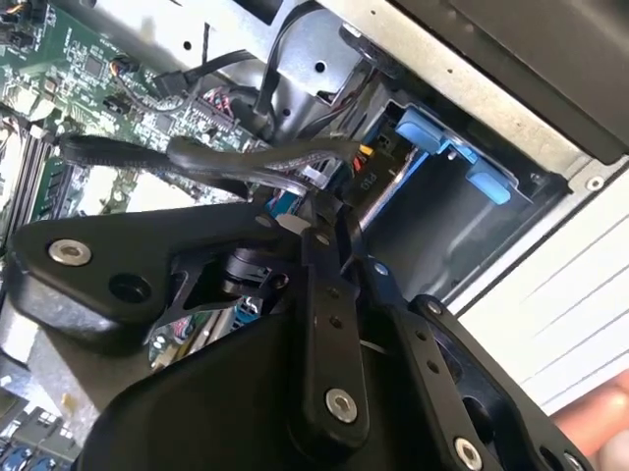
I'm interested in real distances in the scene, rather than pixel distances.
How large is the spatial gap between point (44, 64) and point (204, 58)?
126 millimetres

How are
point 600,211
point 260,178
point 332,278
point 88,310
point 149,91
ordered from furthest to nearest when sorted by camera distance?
point 600,211 → point 149,91 → point 260,178 → point 332,278 → point 88,310

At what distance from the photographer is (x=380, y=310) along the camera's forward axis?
0.100 meters

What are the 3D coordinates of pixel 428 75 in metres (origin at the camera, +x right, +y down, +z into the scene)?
(0.034, -0.048, 0.116)

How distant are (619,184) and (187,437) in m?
0.347

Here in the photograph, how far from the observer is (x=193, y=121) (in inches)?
11.13

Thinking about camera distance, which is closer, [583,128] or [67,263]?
[67,263]

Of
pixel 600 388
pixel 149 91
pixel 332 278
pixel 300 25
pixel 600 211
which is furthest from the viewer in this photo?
pixel 600 388

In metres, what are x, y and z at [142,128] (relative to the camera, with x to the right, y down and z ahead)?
(-0.128, -0.080, 0.290)

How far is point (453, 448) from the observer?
64 mm

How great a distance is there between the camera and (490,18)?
105 mm

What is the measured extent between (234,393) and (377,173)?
99 millimetres

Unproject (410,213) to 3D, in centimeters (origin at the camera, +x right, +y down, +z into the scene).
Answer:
(6.2, -1.4, 24.7)

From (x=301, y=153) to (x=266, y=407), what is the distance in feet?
0.341

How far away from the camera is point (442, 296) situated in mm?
169

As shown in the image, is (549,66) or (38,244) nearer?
(38,244)

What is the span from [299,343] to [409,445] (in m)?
0.027

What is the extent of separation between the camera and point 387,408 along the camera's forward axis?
0.249 feet

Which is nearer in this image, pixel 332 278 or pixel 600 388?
pixel 332 278

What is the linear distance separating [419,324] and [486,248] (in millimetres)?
82

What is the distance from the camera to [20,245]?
0.213ft

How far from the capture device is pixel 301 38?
179 millimetres

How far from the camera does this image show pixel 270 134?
28.7 cm
